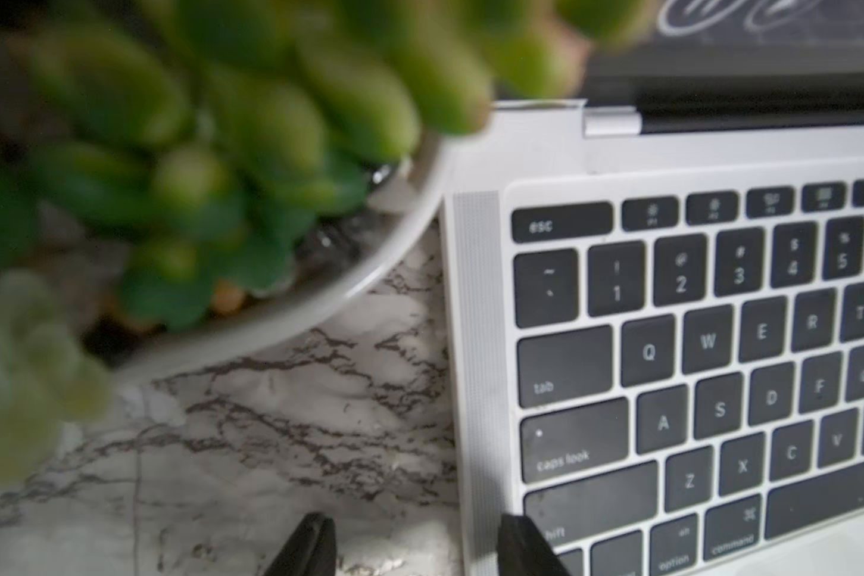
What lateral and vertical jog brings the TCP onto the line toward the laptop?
Right 7.9 cm / up 5.7 cm.
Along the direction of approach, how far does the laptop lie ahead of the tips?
4.1 cm.
